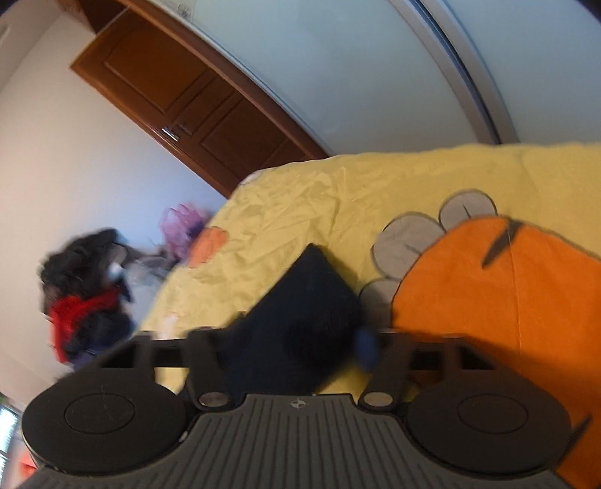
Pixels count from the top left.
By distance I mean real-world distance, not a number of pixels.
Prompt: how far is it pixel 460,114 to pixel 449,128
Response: ~6.6 cm

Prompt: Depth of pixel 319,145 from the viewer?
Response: ~109.3 cm

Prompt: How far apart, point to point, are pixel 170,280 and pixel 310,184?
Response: ~36.5 cm

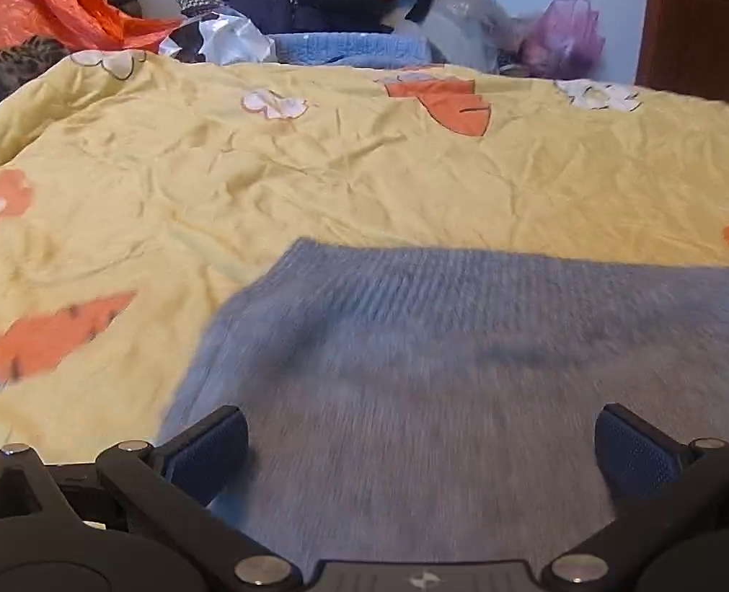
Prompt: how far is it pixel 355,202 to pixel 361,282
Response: ~9.0 cm

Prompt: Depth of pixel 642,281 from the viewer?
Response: ~24.4 cm

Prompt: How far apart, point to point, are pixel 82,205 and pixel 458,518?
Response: ~30.8 cm

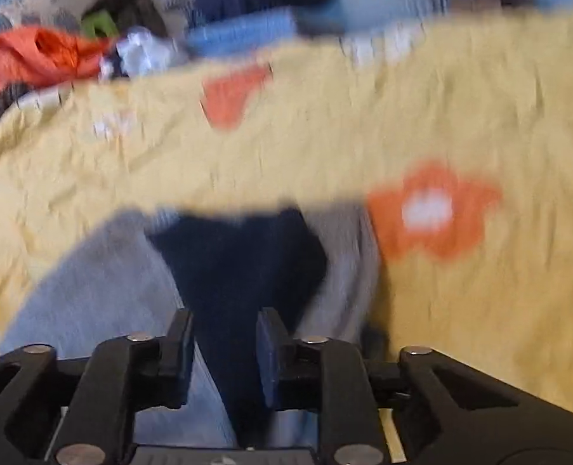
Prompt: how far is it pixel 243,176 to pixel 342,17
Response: ~135.7 cm

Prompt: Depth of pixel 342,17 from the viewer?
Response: ~153.2 cm

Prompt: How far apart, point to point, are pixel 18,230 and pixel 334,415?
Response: ~46.9 cm

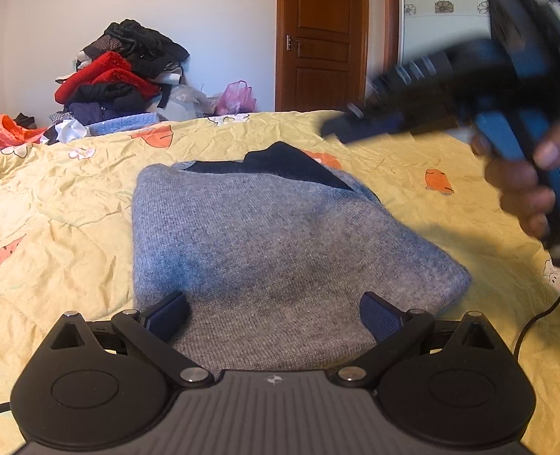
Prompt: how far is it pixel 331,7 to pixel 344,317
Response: ~261.1 cm

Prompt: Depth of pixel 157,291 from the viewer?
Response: ~12.4 cm

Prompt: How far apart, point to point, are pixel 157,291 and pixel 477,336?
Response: ~14.4 cm

